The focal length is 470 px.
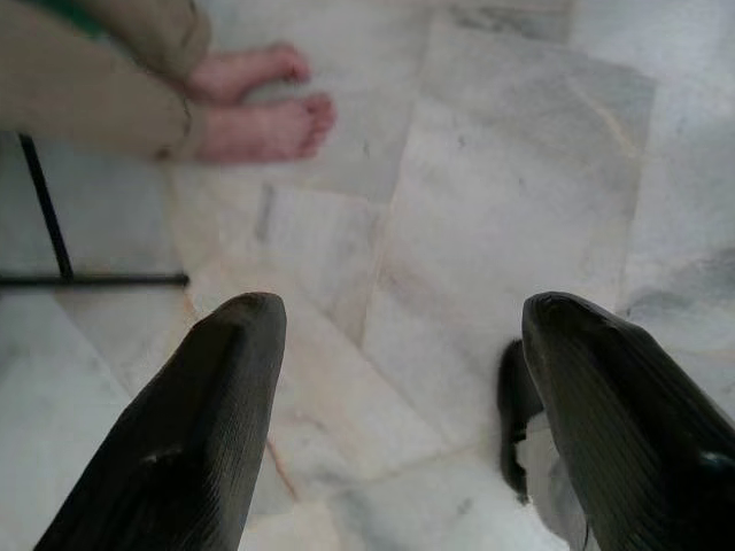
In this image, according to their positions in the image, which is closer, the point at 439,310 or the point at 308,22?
the point at 439,310

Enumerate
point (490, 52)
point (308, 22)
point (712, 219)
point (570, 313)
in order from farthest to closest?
1. point (308, 22)
2. point (490, 52)
3. point (712, 219)
4. point (570, 313)

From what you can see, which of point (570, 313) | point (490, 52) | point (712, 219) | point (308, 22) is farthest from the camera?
point (308, 22)

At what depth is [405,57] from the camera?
0.720 m

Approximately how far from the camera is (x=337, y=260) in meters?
0.710

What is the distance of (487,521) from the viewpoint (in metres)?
0.621

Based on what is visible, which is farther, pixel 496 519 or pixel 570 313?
pixel 496 519

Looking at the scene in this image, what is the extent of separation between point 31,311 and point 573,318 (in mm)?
1053

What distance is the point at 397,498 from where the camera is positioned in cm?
65.2

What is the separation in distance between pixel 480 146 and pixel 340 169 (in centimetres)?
21.3

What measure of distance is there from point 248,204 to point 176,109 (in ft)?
0.629

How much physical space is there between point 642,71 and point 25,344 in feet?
3.728

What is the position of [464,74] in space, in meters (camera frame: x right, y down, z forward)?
(0.141, -0.296, 0.693)

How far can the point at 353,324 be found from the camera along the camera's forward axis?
0.694m

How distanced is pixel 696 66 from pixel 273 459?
0.817 meters

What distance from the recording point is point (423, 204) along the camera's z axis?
2.252ft

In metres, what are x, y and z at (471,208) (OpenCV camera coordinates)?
(0.146, -0.092, 0.670)

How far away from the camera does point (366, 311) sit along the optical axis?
2.268 ft

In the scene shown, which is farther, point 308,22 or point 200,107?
point 308,22

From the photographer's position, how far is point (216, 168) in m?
0.793

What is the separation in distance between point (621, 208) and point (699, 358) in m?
0.216

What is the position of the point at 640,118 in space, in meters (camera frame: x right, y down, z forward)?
(0.369, -0.209, 0.632)

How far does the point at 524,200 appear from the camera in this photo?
0.654m
